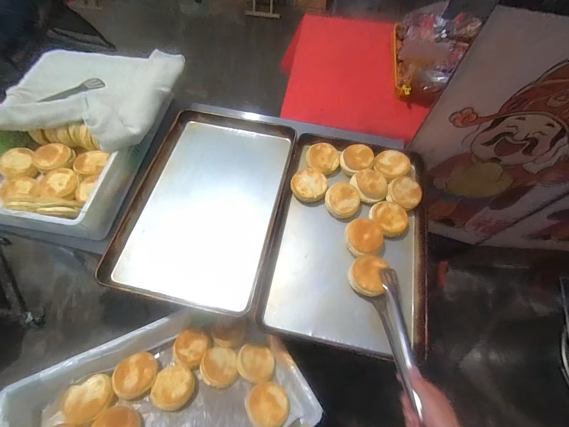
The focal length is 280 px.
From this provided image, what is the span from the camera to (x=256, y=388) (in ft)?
2.381

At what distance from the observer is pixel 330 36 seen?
137.0 centimetres

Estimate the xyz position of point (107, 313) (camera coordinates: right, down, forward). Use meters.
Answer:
(-0.917, 0.517, 1.452)

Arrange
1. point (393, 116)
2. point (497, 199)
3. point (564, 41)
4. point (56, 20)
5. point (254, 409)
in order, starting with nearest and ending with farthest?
point (564, 41) < point (254, 409) < point (497, 199) < point (393, 116) < point (56, 20)

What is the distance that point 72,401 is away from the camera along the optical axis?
0.659 meters

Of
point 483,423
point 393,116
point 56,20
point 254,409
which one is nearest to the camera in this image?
point 254,409

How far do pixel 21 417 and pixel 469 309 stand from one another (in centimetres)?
180.6

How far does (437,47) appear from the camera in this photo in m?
1.032

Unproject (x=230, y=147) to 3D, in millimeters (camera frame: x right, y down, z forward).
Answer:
(-179, -218, 929)

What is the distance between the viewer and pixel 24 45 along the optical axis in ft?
5.995

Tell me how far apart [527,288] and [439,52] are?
1.251 m

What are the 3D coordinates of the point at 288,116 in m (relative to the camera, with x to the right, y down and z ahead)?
(0.016, -0.388, 1.118)

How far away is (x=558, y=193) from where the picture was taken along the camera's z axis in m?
0.866

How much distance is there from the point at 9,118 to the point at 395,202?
3.612 ft

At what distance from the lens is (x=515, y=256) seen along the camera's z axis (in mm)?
1417

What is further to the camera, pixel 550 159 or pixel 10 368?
pixel 10 368

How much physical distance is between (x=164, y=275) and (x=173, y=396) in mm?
298

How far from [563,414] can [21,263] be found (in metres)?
2.717

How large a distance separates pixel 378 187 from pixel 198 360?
696mm

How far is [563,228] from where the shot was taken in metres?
1.106

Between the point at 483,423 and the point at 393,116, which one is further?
the point at 483,423

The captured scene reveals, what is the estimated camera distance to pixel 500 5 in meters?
0.524

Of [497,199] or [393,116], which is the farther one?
[393,116]
